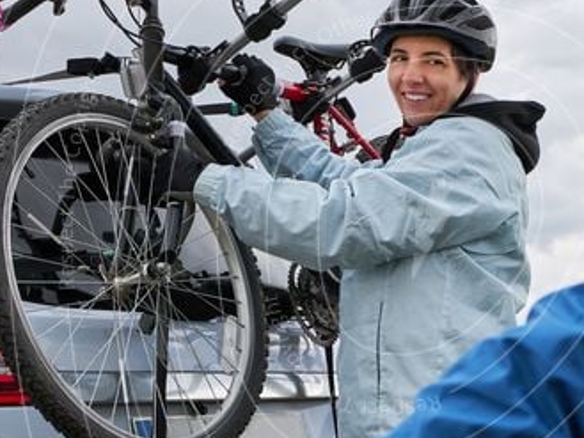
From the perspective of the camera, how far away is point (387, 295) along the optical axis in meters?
3.01

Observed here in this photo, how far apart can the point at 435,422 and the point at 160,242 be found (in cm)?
197

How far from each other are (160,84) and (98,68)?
179 millimetres

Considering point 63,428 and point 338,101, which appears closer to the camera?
point 63,428

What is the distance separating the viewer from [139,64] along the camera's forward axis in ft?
10.4

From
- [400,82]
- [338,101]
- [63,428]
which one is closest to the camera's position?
[63,428]

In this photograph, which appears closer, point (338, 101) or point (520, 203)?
point (520, 203)

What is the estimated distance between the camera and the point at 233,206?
292 cm

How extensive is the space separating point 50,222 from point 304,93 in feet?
3.67

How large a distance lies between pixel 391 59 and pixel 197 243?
2.01ft

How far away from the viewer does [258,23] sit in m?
3.39

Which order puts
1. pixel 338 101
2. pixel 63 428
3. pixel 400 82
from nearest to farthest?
pixel 63 428
pixel 400 82
pixel 338 101

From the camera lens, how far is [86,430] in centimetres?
270

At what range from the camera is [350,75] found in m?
4.10

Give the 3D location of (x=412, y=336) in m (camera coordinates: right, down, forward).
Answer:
(0.25, 0.25, 2.96)

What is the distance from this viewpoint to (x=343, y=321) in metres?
3.08

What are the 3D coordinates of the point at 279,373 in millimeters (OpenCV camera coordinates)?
(-29, 368, 3378)

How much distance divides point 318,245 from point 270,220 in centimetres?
11

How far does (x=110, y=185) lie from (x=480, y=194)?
2.64ft

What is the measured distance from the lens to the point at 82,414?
8.87 ft

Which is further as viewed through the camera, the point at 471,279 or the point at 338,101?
the point at 338,101

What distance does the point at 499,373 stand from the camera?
126 cm

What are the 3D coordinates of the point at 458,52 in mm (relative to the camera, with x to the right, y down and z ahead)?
(372, -373, 3159)
